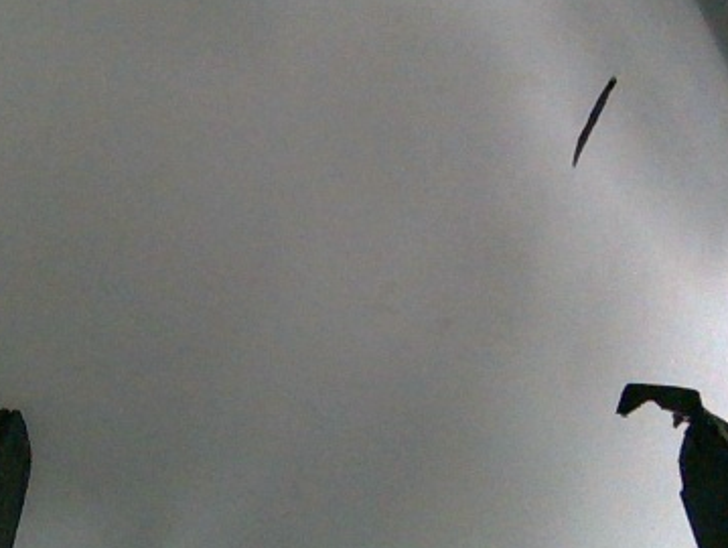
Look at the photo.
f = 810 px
How far into the scene is the surface at (x=483, y=544), counting from the camera? Don't use digits.
eighteen centimetres

Judge whether the surface at (x=368, y=451) lies more than 30 centimetres away from the camera.
no

Which is farther away in this picture, the surface at (x=230, y=540) or the surface at (x=475, y=59)?
the surface at (x=475, y=59)

From this vantage point, how far off is the surface at (x=187, y=457)? Don't use digits.
twelve centimetres

Has the surface at (x=489, y=374) got more than 33 centimetres of space between it and the camera?
no

How far are the surface at (x=483, y=544) and the surface at (x=187, y=457) from each other? Don't use digits.
nine centimetres

From the camera, how far is the surface at (x=13, y=11)? Don't use digits.
nine centimetres

